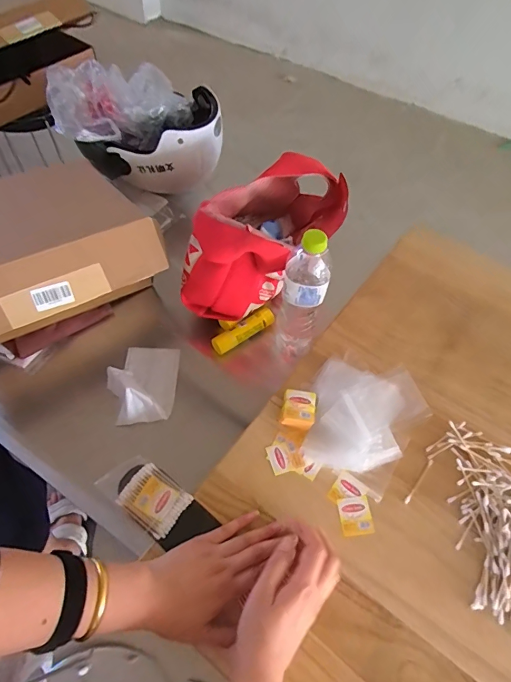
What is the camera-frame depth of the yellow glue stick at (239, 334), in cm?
69.1
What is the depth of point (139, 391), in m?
0.610
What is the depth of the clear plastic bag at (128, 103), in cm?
78.2
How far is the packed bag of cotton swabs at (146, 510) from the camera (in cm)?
50.6
